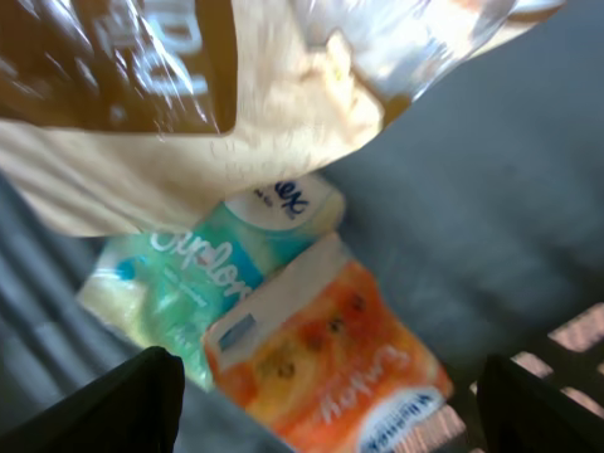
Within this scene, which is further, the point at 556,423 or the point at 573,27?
the point at 573,27

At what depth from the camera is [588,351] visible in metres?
0.144

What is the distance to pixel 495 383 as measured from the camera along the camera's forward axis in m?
0.085

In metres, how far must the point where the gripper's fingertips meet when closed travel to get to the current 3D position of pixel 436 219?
0.087

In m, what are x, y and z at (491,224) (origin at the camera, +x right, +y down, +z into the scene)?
(0.076, -0.001, 0.160)

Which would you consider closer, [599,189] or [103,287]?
[103,287]

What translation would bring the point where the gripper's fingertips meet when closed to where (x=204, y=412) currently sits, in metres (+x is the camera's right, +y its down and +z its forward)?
(-0.043, 0.039, 0.067)

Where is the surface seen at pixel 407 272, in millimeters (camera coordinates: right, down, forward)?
(42, 18, 160)

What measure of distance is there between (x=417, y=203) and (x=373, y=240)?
2.3cm

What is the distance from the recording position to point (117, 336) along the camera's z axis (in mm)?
155

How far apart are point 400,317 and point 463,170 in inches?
2.50

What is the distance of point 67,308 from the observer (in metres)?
0.153

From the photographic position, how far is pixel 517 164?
158mm

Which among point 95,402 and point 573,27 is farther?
point 573,27

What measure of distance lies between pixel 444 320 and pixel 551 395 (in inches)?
3.77

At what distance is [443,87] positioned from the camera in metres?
0.152

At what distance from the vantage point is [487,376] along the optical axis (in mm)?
90

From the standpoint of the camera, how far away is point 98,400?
0.227 feet

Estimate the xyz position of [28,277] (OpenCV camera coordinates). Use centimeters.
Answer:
(-9.7, 1.8, 15.1)

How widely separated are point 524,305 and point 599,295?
33 millimetres

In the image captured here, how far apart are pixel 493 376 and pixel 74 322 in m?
0.141

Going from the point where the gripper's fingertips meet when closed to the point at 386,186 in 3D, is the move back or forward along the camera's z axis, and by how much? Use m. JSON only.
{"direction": "forward", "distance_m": 0.060}

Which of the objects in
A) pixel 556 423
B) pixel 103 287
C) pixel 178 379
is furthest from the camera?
pixel 103 287

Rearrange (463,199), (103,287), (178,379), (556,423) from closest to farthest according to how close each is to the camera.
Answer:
(556,423) < (178,379) < (103,287) < (463,199)

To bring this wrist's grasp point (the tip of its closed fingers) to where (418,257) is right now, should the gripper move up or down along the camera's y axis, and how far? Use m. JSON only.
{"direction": "up", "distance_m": 0.022}

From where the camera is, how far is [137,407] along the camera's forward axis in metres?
0.082

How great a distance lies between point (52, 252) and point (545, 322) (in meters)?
0.193
